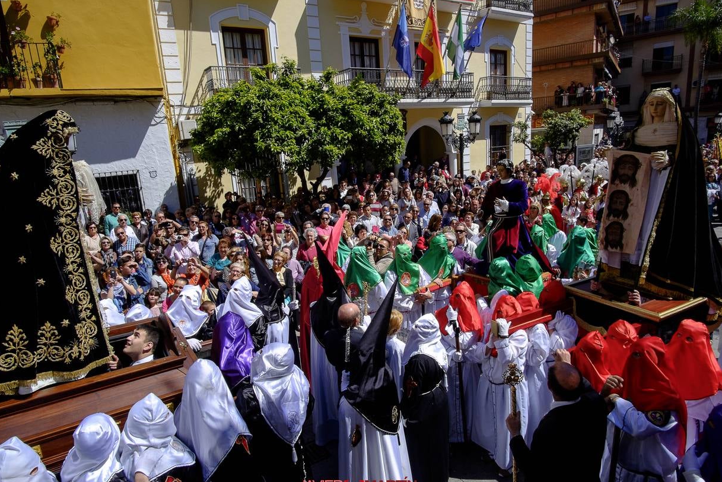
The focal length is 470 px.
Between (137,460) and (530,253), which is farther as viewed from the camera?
(530,253)

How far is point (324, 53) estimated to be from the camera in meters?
16.2

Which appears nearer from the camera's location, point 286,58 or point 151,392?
point 151,392

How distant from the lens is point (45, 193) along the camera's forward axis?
291 centimetres

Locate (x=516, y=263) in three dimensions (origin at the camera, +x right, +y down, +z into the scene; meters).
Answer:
(1.89, 0.27, 5.72)

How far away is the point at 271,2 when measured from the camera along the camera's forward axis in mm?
14845

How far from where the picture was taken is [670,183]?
14.4ft

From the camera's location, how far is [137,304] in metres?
5.96

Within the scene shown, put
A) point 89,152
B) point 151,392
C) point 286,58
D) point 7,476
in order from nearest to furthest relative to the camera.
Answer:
point 7,476 → point 151,392 → point 89,152 → point 286,58

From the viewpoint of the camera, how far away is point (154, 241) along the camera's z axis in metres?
8.65

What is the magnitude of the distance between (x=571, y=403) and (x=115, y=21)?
13.4 metres

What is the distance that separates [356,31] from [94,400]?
16357mm

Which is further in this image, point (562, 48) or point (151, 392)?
point (562, 48)

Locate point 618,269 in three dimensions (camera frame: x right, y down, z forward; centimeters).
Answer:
(268, 30, 488)

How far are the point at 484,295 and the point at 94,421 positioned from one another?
4739mm

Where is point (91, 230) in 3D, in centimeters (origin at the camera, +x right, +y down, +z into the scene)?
(-481, -19, 833)

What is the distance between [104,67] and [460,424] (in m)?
12.1

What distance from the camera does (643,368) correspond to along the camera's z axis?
2888 mm

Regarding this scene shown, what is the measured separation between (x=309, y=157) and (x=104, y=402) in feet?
29.0

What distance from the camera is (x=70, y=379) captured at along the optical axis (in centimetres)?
303

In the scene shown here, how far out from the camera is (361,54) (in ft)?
57.5

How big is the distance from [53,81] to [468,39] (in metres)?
13.5

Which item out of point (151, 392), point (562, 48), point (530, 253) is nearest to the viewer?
point (151, 392)
